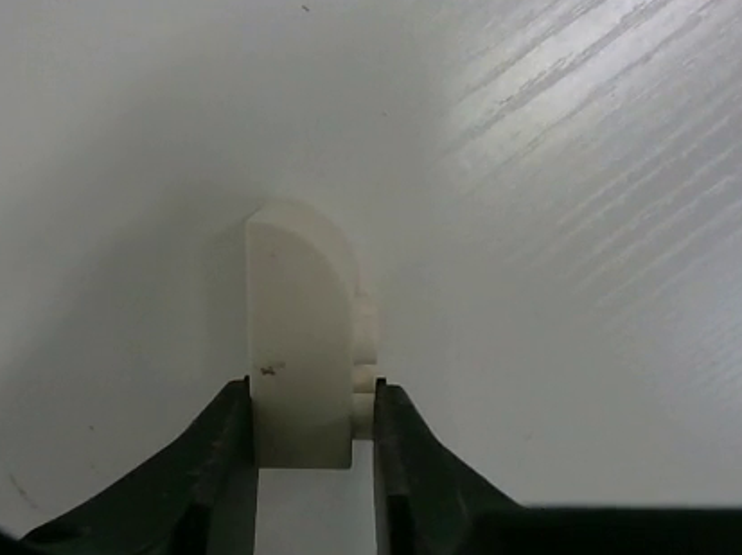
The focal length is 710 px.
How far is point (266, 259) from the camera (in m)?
0.125
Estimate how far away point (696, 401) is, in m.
0.157
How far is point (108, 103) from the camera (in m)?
0.148
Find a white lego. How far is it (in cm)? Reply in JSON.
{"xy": [302, 320], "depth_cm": 12.7}
